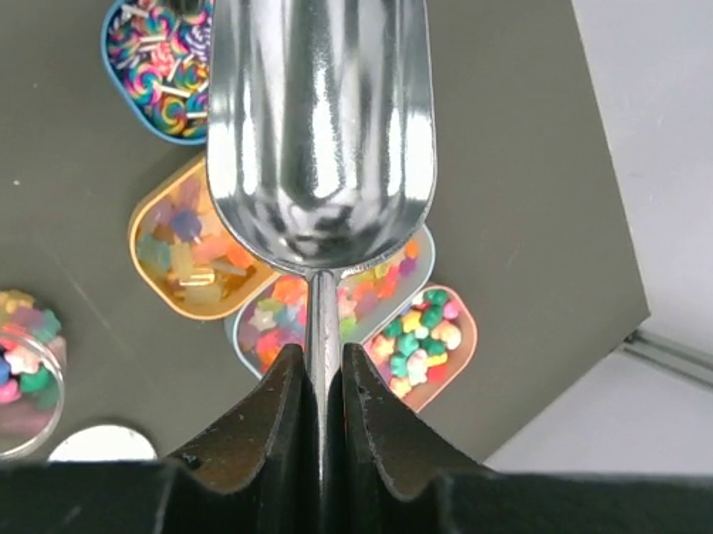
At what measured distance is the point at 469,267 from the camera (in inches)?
22.49

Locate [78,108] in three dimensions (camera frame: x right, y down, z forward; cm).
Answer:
(-19.3, -11.0, 38.1)

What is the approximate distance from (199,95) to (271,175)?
0.31 meters

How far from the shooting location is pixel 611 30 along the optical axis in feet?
1.80

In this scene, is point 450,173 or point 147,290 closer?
point 147,290

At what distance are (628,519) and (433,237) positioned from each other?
0.52 metres

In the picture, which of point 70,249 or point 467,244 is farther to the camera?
point 467,244

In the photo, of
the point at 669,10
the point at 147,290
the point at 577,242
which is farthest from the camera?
the point at 577,242

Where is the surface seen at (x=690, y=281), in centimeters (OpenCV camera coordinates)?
(38.5, 1.7, 64.7)

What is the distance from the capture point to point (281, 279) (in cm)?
45.8

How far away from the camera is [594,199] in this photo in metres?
0.63

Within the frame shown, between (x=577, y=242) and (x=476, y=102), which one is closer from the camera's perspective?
(x=476, y=102)

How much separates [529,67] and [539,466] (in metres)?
0.46

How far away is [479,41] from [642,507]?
539mm

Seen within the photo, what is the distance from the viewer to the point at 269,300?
17.95 inches

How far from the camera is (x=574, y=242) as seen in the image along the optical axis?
632 millimetres

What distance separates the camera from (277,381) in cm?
11.2

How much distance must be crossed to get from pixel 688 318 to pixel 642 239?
0.382 feet

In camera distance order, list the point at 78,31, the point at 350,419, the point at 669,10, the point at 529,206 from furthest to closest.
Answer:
the point at 529,206 > the point at 669,10 > the point at 78,31 > the point at 350,419

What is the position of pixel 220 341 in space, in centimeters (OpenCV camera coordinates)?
(-11.5, 6.3, 46.8)

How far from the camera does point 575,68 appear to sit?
577 mm

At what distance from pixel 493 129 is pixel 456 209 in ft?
0.28

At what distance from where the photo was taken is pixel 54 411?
0.34m
